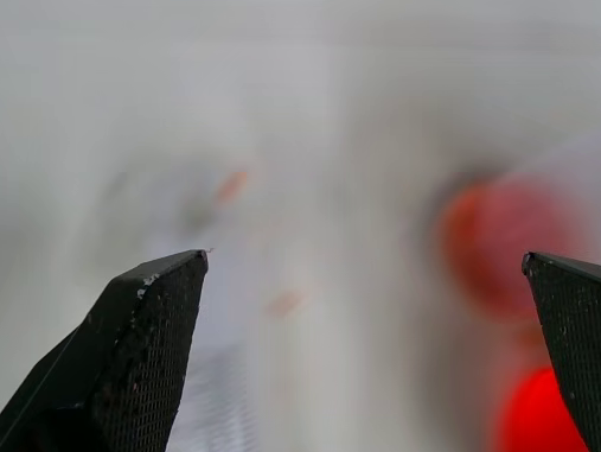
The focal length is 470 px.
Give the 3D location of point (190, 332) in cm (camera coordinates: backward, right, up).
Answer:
(-9.3, -2.2, -2.1)

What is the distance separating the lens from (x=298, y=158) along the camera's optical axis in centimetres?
19.4

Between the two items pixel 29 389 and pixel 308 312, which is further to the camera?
pixel 308 312

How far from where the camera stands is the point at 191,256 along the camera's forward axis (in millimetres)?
98

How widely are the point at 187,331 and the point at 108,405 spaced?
3.2 cm

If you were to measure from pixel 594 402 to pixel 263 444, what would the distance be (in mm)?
120

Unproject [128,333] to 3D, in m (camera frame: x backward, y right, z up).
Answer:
(-0.065, -0.024, -0.015)

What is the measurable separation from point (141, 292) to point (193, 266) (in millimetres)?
27

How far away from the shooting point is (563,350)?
83mm

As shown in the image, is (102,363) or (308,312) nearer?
(102,363)

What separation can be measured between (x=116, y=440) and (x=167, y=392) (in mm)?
17

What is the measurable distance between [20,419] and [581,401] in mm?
84

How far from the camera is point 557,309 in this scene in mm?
85

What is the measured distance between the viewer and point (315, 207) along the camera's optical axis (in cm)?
19.2

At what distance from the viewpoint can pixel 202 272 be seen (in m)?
0.105

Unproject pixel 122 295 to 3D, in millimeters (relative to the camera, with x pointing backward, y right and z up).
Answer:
(-71, -26, -10)

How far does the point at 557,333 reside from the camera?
0.085 meters

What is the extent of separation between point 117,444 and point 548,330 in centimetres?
7.7

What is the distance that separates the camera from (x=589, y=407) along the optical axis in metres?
0.074

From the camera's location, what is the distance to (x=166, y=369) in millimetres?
78
